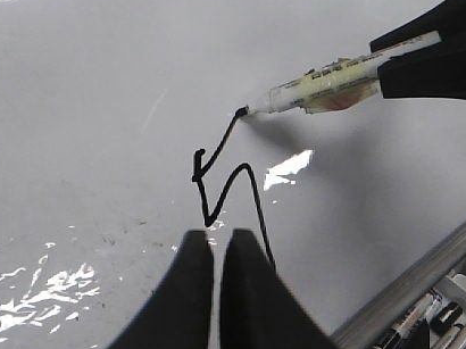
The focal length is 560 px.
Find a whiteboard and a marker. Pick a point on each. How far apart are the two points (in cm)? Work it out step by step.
Whiteboard: pixel (34, 122), depth: about 26.8 cm
Marker: pixel (338, 85), depth: about 31.4 cm
Offset across the image: about 15.6 cm
Depth offset = 31.4 - 26.8 = 4.6 cm
Total distance = sqrt(offset across the image^2 + depth offset^2) = sqrt(15.6^2 + 4.6^2) = 16.3 cm
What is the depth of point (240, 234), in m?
0.110
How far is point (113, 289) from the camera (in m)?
0.270
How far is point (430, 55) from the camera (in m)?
0.295
